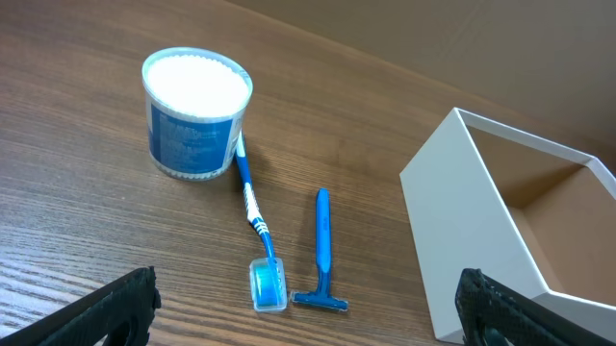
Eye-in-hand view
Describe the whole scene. A dark wooden surface holds a round blue container with a white top, a long blue-and-white stick-like item, a small blue item with clear edges and a blue razor-like object. An open white box stands on the right. Dark gripper fingers reach in from the lower left and lower right corners.
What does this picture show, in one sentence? It shows a few small blue items and an open white box on a wooden surface, seen from between two dark gripper fingers.
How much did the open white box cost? The photo can't show what the box cost, so I can't tell.
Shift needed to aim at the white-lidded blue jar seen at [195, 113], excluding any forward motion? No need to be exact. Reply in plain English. Centering the claw on the white-lidded blue jar seen at [195, 113] means moving it 78 mm to the left and 14 mm up.
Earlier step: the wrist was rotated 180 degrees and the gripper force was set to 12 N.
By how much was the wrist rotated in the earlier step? 180 degrees
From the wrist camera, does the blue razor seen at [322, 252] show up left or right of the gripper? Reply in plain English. The side of the gripper that the blue razor seen at [322, 252] is on is the right.
